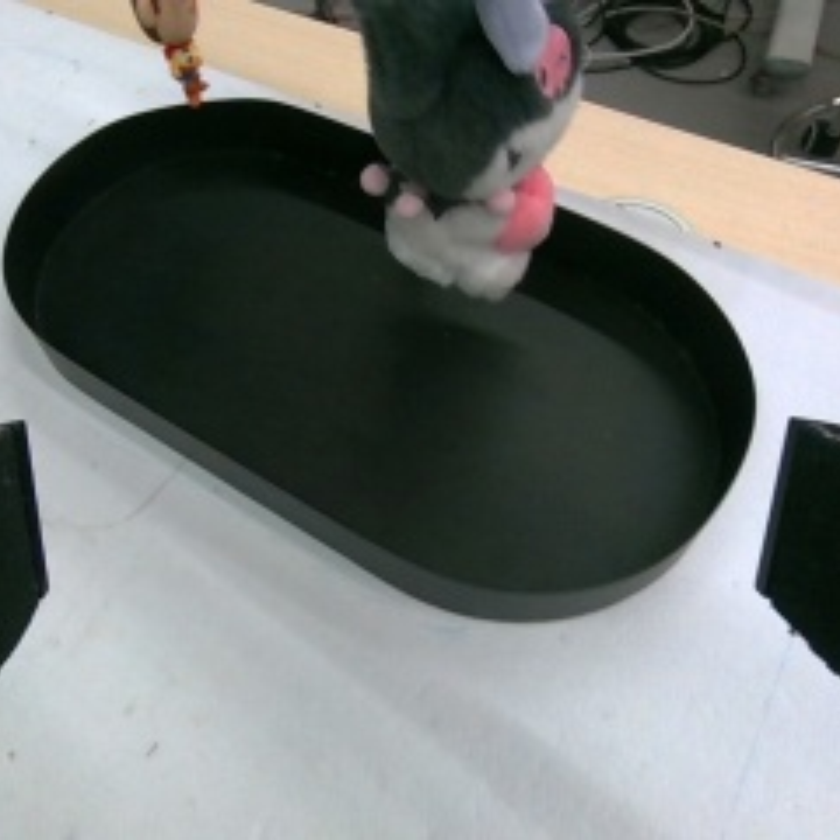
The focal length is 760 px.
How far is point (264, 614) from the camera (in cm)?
24.9
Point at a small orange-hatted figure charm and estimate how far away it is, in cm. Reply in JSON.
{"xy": [176, 40], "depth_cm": 28.7}
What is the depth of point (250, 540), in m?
0.263
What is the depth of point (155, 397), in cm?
29.9
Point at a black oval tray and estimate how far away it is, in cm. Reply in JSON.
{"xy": [495, 446], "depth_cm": 27.2}
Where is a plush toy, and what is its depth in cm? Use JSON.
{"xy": [474, 61], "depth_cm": 20.5}
